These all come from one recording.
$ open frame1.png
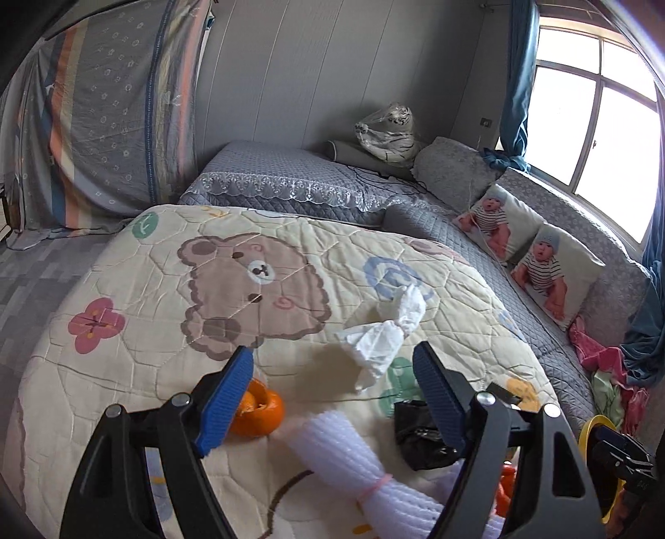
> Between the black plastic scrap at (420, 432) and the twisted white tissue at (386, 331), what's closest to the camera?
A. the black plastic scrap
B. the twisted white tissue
A
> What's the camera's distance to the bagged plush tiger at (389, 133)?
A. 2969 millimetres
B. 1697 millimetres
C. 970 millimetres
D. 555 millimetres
B
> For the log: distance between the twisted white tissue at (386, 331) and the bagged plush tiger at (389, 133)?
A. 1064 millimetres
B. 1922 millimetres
B
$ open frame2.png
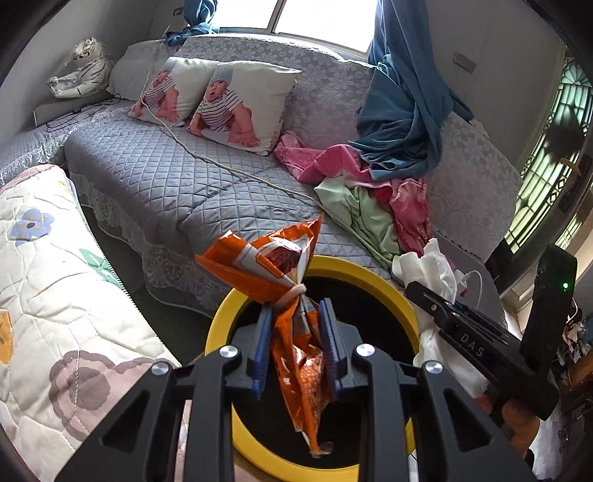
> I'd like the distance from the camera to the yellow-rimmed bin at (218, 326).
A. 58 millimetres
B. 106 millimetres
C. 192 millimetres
C
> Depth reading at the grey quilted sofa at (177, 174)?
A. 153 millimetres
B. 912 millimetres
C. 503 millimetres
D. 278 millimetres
C
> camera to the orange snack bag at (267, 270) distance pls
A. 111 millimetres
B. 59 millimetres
A
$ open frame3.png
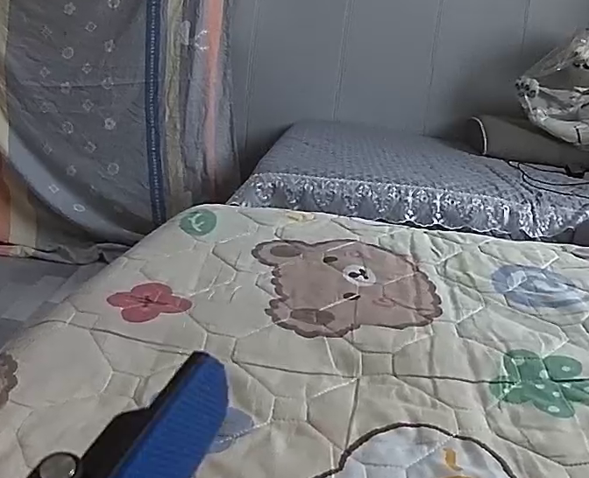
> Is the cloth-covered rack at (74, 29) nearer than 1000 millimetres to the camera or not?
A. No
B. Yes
A
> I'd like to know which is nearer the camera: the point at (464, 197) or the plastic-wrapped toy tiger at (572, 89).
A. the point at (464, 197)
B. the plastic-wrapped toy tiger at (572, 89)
A
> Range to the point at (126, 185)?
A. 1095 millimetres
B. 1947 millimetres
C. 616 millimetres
B
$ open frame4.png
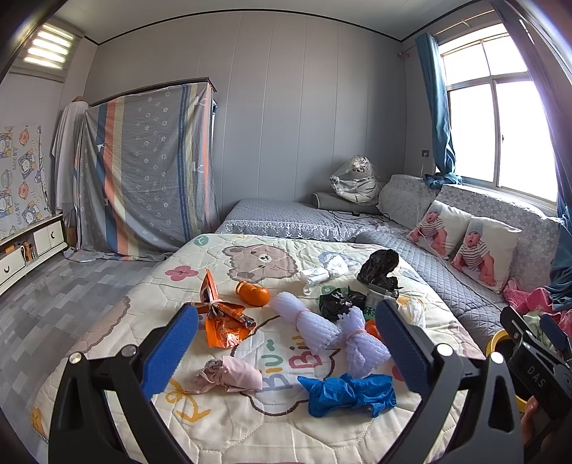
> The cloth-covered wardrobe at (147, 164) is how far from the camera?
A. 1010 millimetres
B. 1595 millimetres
B
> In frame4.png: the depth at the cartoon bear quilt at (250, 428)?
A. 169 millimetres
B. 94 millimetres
A
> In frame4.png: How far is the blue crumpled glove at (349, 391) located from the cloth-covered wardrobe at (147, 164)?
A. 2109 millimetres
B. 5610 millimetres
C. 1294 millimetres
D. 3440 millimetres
A
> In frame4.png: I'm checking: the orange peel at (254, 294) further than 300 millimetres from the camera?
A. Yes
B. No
A
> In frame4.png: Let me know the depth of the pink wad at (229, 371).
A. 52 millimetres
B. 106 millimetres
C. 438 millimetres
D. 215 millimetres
D
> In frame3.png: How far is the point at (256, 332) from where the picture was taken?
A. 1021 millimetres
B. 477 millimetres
B
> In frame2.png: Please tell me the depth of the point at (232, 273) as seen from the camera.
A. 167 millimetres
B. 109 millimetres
B
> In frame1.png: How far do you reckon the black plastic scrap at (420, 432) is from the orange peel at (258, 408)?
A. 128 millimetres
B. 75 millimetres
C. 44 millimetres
A
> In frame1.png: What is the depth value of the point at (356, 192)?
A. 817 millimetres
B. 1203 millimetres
B
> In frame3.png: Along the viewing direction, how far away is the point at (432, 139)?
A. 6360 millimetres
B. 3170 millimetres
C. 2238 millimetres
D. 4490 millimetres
C
